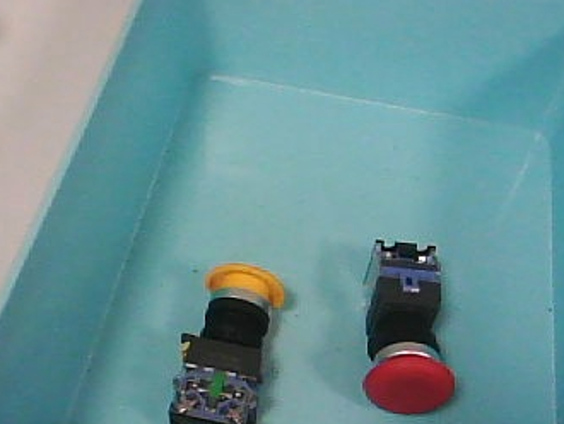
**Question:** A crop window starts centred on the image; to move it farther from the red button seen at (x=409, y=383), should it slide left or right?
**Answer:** left

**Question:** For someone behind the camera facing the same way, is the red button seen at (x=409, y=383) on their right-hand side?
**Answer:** yes

